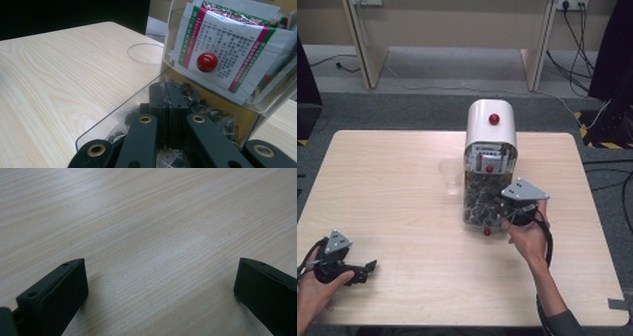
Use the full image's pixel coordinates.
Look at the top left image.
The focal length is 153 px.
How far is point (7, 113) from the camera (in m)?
0.231
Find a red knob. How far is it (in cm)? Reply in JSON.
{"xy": [207, 62], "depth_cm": 13.0}
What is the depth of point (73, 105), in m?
0.255
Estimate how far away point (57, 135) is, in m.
0.211
